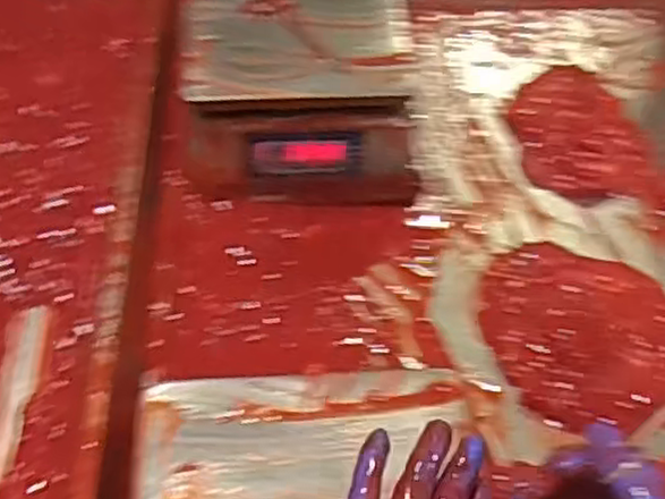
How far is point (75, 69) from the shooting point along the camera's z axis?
0.904 m

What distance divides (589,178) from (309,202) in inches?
12.04

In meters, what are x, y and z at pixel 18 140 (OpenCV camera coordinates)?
(-0.326, -0.113, 0.841)

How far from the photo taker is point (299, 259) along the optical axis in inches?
31.40

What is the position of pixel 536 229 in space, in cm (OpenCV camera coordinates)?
(21.1, -2.0, 83.7)

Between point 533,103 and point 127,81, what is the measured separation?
0.453m

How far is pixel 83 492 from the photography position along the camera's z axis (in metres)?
0.566

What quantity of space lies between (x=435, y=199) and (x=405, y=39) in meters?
0.172

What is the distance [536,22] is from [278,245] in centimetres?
50.5

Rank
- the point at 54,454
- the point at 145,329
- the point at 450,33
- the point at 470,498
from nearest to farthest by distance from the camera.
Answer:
the point at 470,498
the point at 54,454
the point at 145,329
the point at 450,33

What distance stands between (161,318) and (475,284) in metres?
0.301

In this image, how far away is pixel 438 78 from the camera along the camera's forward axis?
990 mm

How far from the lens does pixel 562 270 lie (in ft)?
2.610

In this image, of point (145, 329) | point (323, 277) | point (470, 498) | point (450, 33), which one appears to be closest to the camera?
point (470, 498)

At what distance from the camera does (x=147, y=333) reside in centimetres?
70.3

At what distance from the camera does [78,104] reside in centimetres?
86.6

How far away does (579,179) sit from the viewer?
87.9 centimetres

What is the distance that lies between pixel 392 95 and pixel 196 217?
0.748 ft

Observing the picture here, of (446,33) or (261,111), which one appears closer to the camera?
(261,111)

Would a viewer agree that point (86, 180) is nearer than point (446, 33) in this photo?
Yes

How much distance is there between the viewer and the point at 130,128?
0.831m

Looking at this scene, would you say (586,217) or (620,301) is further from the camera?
(586,217)

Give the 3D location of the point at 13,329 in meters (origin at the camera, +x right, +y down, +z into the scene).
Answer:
(-0.288, 0.072, 0.724)
